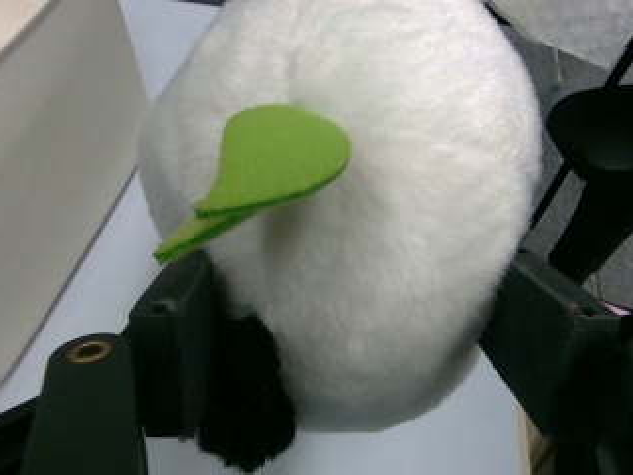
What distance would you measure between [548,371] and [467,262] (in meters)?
0.022

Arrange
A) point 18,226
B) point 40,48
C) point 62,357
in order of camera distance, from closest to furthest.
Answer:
point 62,357
point 40,48
point 18,226

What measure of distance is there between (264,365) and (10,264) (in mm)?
203

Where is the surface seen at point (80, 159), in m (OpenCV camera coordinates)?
(-0.141, -0.047, 0.254)

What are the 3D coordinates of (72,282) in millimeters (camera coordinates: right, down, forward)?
(-162, 30, 282)

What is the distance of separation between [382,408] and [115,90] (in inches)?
10.49

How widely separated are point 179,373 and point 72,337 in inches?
9.23

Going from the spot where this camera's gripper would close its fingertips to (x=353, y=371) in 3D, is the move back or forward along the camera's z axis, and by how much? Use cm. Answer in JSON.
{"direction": "back", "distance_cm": 3.2}

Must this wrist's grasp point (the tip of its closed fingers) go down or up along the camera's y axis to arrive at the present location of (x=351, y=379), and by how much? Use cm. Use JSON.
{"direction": "down", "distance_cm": 1.9}

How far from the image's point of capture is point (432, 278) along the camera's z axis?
7.8 centimetres

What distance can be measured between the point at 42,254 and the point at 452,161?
0.249 metres

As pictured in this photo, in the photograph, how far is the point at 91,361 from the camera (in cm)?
6.3

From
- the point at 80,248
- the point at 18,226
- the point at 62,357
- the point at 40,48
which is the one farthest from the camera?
the point at 80,248

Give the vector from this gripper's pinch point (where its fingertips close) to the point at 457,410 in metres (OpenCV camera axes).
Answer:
(0.076, 0.096, 0.144)

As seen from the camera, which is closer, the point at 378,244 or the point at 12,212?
the point at 378,244

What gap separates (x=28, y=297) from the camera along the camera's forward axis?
242 mm

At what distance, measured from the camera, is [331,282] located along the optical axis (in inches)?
3.15

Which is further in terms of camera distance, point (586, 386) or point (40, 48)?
point (40, 48)

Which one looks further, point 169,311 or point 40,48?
point 40,48

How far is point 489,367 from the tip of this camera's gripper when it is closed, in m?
0.202

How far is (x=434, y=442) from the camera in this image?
9.78 inches

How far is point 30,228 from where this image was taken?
0.229 m

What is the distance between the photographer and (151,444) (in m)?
0.237

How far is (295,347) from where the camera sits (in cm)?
8.5

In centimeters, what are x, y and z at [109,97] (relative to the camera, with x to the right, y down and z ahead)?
(-13.0, -8.8, 26.8)

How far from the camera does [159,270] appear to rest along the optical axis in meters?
0.290

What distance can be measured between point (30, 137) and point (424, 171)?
212 mm
